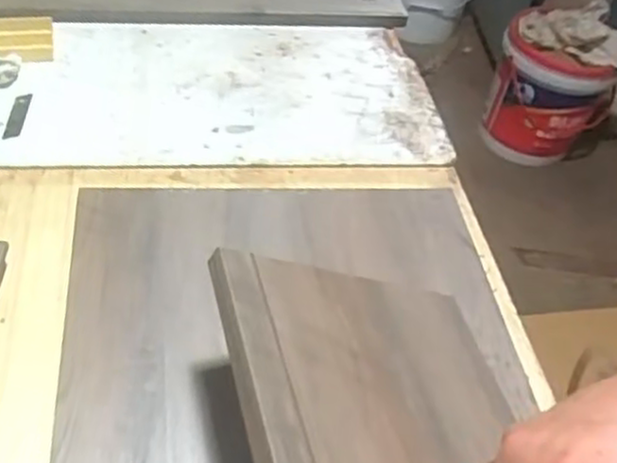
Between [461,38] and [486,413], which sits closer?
[486,413]

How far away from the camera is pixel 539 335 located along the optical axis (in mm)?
1727

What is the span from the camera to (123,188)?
692mm

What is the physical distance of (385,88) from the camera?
86.7cm

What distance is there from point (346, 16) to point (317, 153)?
11.33 inches

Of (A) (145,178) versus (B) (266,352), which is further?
(A) (145,178)

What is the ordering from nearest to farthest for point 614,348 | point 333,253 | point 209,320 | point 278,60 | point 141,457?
point 141,457 → point 209,320 → point 333,253 → point 278,60 → point 614,348

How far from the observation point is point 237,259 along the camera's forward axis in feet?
1.63

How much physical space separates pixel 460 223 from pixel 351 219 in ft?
0.34

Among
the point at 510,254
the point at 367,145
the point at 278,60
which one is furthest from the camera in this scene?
the point at 510,254

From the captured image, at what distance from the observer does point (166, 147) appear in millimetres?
736

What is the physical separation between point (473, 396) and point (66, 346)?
314 millimetres

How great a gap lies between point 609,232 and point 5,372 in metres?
1.79

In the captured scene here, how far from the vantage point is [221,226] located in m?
0.68

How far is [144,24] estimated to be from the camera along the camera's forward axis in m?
0.90

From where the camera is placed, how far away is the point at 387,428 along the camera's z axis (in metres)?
0.48

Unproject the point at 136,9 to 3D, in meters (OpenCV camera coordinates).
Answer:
(-0.221, -0.285, 0.901)

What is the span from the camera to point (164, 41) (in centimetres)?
88.4

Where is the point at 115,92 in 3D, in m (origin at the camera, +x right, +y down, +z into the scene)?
(-0.216, -0.156, 0.787)

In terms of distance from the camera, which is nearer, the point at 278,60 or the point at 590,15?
the point at 278,60

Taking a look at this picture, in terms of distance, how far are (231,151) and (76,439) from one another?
1.130ft

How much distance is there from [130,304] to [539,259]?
1.50 metres

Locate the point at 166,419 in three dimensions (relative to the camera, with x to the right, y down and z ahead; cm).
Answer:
(-10.4, 13.8, 53.3)
